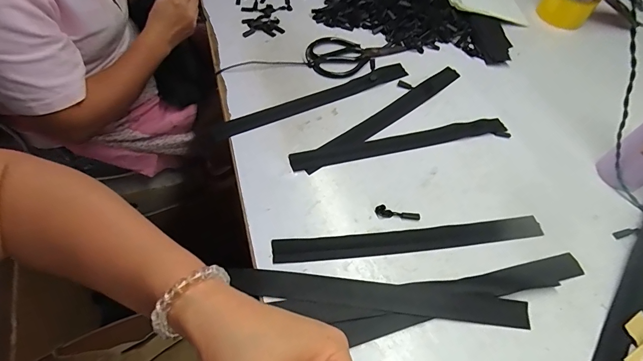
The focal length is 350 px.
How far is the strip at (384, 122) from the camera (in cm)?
57.1
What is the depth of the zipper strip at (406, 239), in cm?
45.3
